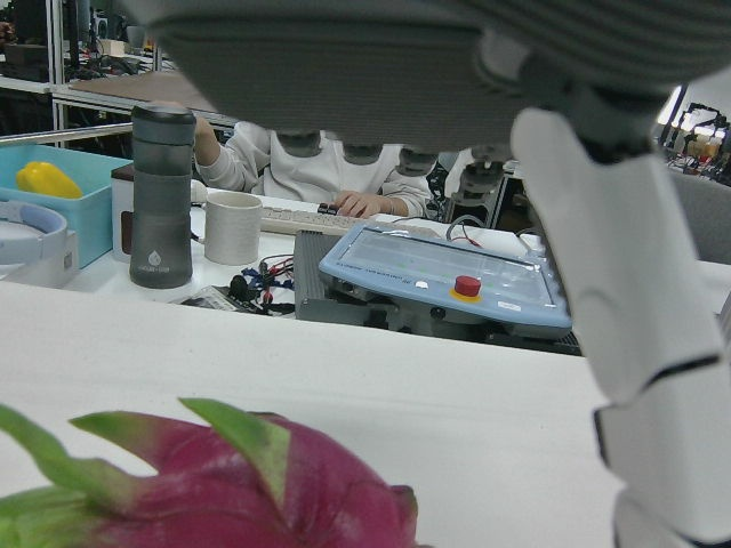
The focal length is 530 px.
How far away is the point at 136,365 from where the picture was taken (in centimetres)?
41.7

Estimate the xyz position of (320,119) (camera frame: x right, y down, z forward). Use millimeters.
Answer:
(-9, -29, 101)

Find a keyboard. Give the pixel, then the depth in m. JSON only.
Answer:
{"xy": [307, 216], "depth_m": 1.029}

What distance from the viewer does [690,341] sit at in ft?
0.228

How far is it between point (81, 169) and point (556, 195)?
941mm

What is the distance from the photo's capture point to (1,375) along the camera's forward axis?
14.98 inches

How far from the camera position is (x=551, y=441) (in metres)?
0.414

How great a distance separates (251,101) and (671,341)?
7.7 cm

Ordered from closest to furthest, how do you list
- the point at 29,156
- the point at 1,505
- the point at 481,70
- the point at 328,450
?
the point at 481,70 → the point at 1,505 → the point at 328,450 → the point at 29,156

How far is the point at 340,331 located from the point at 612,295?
450 millimetres

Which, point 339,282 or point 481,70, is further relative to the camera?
point 339,282

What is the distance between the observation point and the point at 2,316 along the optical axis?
0.447 metres

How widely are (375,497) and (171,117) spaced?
549 millimetres

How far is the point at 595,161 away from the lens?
0.239ft

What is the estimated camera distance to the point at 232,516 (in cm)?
19.1

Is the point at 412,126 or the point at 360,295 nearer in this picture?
the point at 412,126

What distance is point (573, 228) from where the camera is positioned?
77mm

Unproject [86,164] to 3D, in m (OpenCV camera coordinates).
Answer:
(-0.460, -0.175, 0.864)
